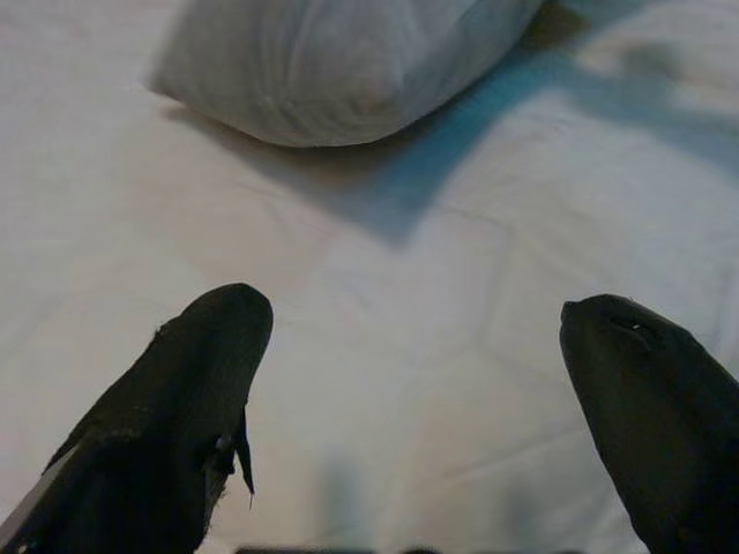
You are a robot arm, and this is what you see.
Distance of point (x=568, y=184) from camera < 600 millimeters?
Yes.
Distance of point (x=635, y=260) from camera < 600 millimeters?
Yes.
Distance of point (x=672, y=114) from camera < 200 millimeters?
No.
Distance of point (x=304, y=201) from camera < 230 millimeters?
No.
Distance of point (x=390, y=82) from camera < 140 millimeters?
No.
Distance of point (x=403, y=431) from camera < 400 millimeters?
Yes.
